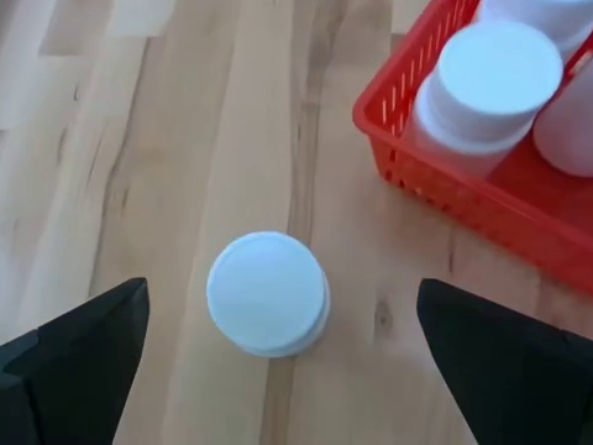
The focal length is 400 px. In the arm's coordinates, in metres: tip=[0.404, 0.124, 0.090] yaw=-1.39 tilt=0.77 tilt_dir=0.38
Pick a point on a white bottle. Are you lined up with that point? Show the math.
White bottle: pixel (491, 84)
Going straight down, the gripper lands at: (288, 300)
Offset right in the image ~ 0.065 m
Offset up in the image ~ 0.063 m
Image right, in the arm's axes = (cos(yaw), sin(yaw)) = (cos(-1.39), sin(-1.39)) = (0.180, -0.984)
Image up, in the arm's axes = (-sin(yaw), cos(yaw)) = (0.984, 0.180)
Move = offset right * image right + offset up * image up = 0.065 * (0.180, -0.984) + 0.063 * (0.984, 0.180) = (0.074, -0.053) m
Goal = tip + move = (0.404, 0.124) + (0.074, -0.053) = (0.478, 0.071) m
Length of the move = sqrt(0.074**2 + (-0.053)**2) = 0.091 m
Lined up (within 0.02 m)? 0.091 >= 0.02, so no
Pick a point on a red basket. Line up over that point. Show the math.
Red basket: pixel (582, 218)
Going straight down, the gripper lands at: (288, 300)
Offset right in the image ~ 0.123 m
Offset up in the image ~ 0.046 m
Image right, in the arm's axes = (cos(yaw), sin(yaw)) = (cos(-1.39), sin(-1.39)) = (0.180, -0.984)
Image up, in the arm's axes = (-sin(yaw), cos(yaw)) = (0.984, 0.180)
Move = offset right * image right + offset up * image up = 0.123 * (0.180, -0.984) + 0.046 * (0.984, 0.180) = (0.067, -0.113) m
Goal = tip + move = (0.404, 0.124) + (0.067, -0.113) = (0.471, 0.011) m
Length of the move = sqrt(0.067**2 + (-0.113)**2) = 0.131 m
Already lined up (within 0.02 m)? 0.131 >= 0.02, so no
